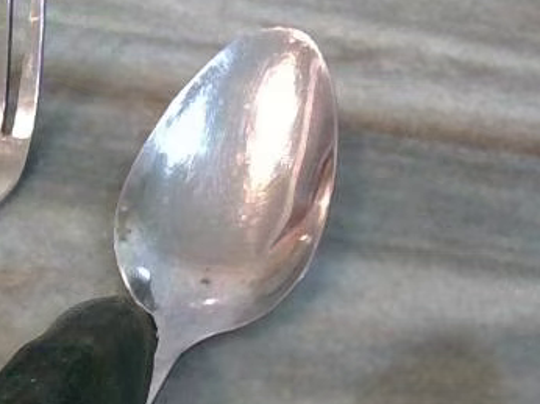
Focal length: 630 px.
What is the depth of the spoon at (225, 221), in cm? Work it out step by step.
Actual span ≈ 3.9 cm
Endpoints: (128, 173), (309, 264)
Span in the image = √((309 − 128)² + (264 − 173)²) = 203 px
Depth = focal length × actual span / span in the image = 630 × 3.9 / 203 = 12.1 cm
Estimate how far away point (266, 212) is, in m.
0.11
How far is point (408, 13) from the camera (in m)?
0.17
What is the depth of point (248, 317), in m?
0.11
